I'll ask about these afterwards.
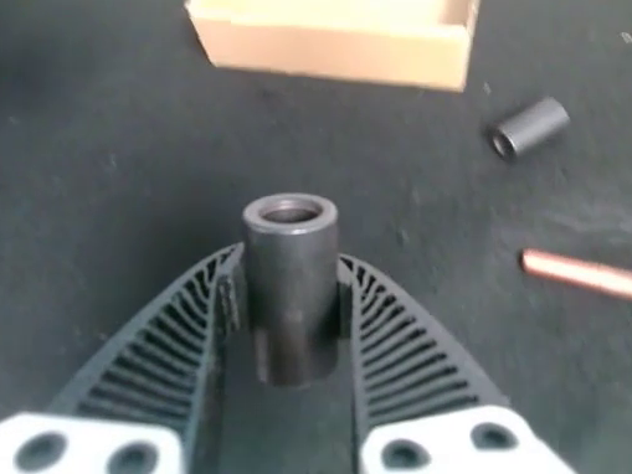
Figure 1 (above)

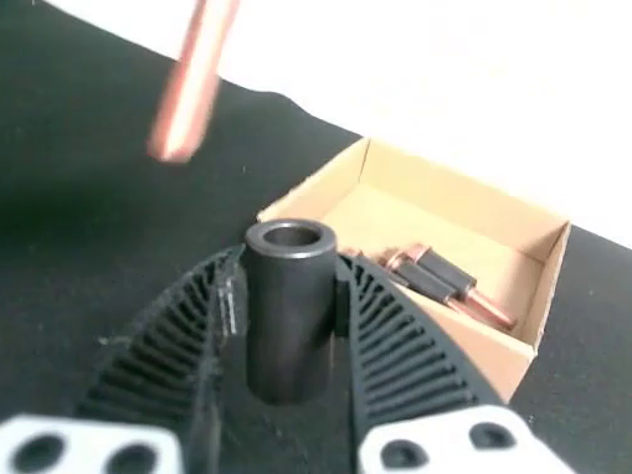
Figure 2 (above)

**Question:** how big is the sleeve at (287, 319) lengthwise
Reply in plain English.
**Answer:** That's around 4.1 cm.

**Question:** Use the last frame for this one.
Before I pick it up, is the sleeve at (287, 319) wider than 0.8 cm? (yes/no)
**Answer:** Yes.

